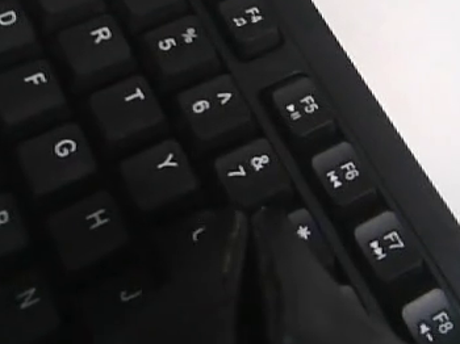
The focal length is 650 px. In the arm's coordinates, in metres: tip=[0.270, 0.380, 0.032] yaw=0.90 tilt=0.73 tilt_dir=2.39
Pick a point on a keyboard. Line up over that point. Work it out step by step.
Keyboard: at (78, 59)
Where the gripper would land: (237, 300)
Error right in the picture ≈ -0.039 m
Error up in the picture ≈ 0.056 m
Picture right, in the arm's axes = (cos(yaw), sin(yaw)) = (cos(0.90), sin(0.90)) = (0.622, 0.783)
Picture up, in the arm's axes = (-sin(yaw), cos(yaw)) = (-0.783, 0.622)
Move = error right · picture right + error up · picture up = -0.039 · (0.622, 0.783) + 0.056 · (-0.783, 0.622) = (-0.068, 0.004) m
Goal = tip + move = (0.270, 0.380) + (-0.068, 0.004) = (0.202, 0.384) m
Distance to move = √((-0.068)² + 0.004²) = 0.068 m
Lined up before moving (within 0.02 m)? 0.068 ≥ 0.02, so no
